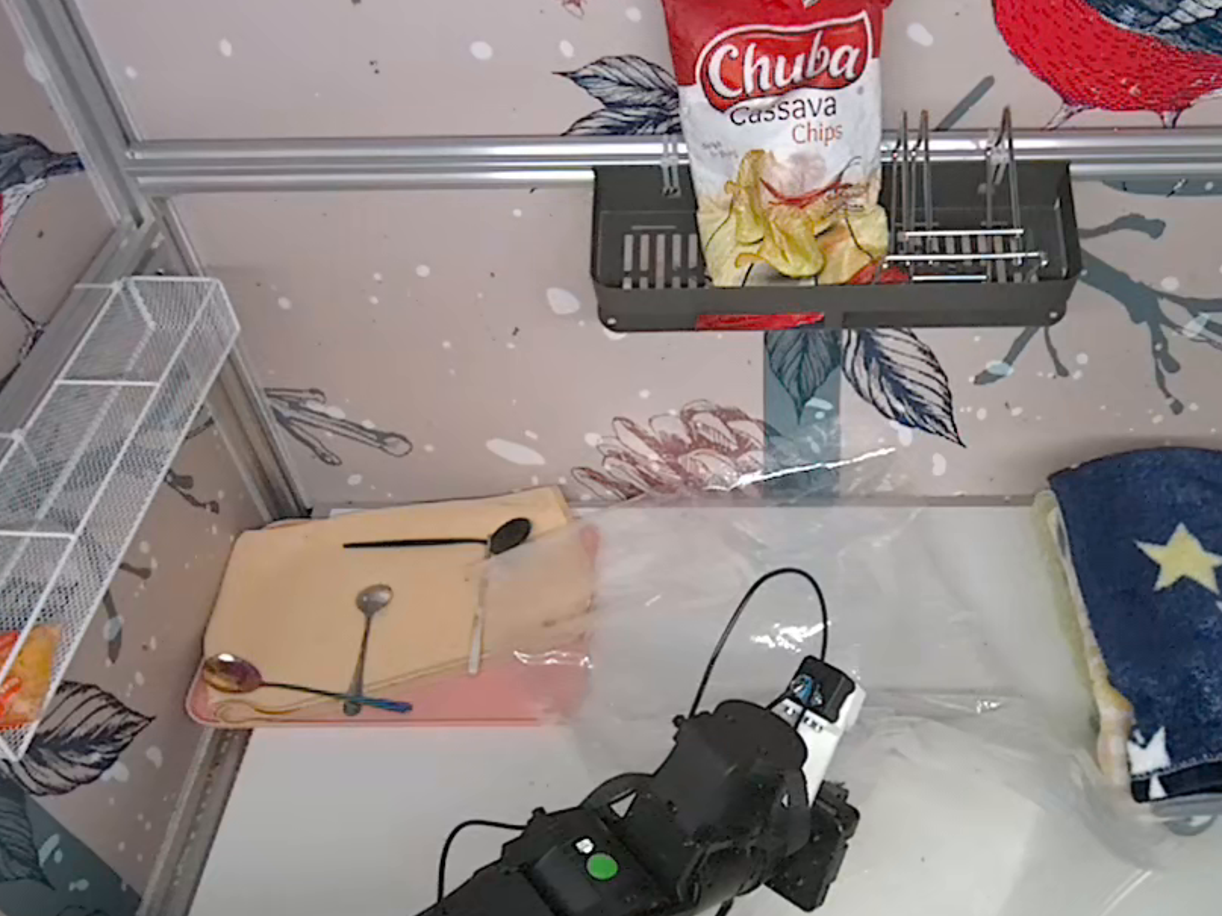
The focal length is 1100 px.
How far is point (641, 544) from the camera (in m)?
1.19
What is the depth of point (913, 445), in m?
1.24
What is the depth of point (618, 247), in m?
0.96
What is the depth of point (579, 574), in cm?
117.6
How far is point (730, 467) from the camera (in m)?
1.26
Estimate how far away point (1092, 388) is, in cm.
119.6
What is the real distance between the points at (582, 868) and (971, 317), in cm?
60.2
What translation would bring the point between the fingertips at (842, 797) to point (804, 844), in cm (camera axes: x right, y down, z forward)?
-3.1, 1.2, -9.6
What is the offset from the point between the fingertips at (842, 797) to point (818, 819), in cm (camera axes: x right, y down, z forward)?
-2.2, -0.5, -10.2
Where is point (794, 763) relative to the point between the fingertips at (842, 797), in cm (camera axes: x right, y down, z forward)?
-4.0, -5.3, -19.4
